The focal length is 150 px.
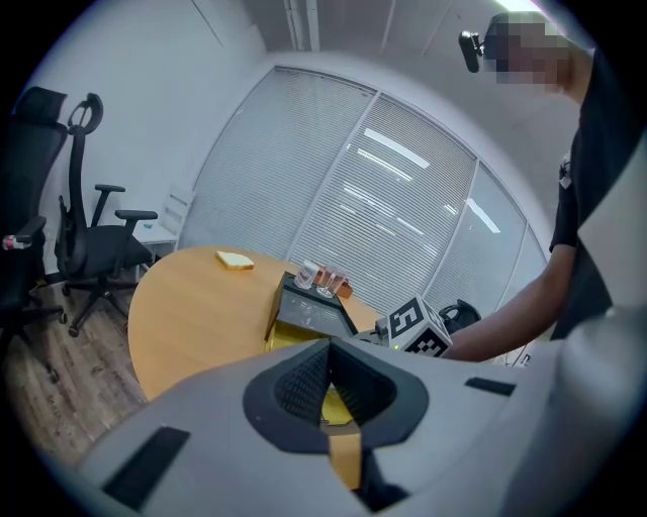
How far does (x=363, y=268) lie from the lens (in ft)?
3.590

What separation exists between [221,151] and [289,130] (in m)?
0.620

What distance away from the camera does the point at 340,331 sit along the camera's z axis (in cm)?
34.3

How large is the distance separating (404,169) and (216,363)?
4.594ft

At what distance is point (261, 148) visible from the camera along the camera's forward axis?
1004mm

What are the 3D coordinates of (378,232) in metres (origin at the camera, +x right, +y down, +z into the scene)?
(0.386, -0.195, 1.057)

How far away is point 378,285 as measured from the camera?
1107 mm

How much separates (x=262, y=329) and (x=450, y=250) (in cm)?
139.1

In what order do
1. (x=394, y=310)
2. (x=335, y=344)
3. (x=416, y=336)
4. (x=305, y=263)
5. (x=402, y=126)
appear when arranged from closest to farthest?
(x=335, y=344) < (x=416, y=336) < (x=394, y=310) < (x=305, y=263) < (x=402, y=126)

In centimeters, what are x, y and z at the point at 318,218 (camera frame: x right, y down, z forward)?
(-4.2, -29.3, 106.0)

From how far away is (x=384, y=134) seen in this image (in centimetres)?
94.9

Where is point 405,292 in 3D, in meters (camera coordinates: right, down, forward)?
(0.636, 0.257, 1.105)

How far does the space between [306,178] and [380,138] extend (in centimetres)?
65.8

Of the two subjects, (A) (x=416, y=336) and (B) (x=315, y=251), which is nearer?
(A) (x=416, y=336)

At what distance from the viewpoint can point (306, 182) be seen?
102.9 cm

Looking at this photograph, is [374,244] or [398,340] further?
[374,244]

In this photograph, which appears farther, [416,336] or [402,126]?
[402,126]

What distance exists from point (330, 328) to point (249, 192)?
3.795 ft

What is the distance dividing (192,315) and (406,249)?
1218mm

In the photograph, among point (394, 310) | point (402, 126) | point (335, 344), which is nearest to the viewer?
point (335, 344)

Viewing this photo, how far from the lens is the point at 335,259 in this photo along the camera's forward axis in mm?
1093

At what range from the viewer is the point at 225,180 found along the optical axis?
1.045 m

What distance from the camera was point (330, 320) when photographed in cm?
37.7
